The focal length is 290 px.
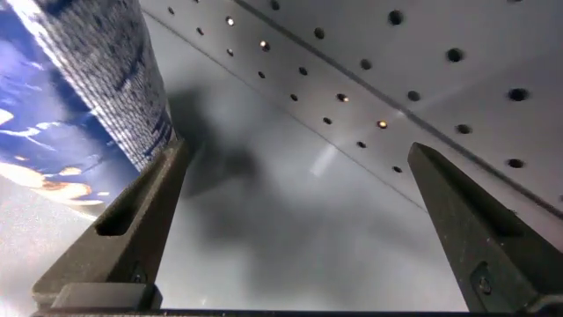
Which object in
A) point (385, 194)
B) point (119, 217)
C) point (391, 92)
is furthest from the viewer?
point (385, 194)

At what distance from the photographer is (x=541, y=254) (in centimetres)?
6.9

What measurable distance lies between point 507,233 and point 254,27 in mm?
147

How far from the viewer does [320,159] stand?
18.5 cm

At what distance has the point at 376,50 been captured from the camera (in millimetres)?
133

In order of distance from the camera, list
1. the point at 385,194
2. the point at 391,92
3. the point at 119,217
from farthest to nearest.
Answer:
1. the point at 385,194
2. the point at 391,92
3. the point at 119,217

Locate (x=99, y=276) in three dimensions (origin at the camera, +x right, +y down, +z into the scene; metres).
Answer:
(-0.039, 0.026, 0.062)

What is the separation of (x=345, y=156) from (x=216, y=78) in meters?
0.104

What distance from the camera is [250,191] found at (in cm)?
17.4

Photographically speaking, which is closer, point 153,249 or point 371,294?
point 153,249

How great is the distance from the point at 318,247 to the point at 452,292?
0.272 ft

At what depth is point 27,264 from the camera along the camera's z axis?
145mm

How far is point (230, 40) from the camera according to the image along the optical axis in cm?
18.0

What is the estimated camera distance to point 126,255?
0.226 feet

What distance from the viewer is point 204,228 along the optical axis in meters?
0.163

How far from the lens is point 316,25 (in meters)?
0.140

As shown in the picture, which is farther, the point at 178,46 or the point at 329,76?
the point at 178,46

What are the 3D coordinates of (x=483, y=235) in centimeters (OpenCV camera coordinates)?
(5.3, 2.0, 7.5)

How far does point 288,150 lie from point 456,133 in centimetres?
9.3

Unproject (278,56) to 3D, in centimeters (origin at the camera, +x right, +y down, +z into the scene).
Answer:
(-0.1, -5.9, 16.8)

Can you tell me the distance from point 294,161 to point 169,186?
96mm

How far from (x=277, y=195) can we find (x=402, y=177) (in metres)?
0.077

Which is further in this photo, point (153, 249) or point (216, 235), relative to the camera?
point (216, 235)
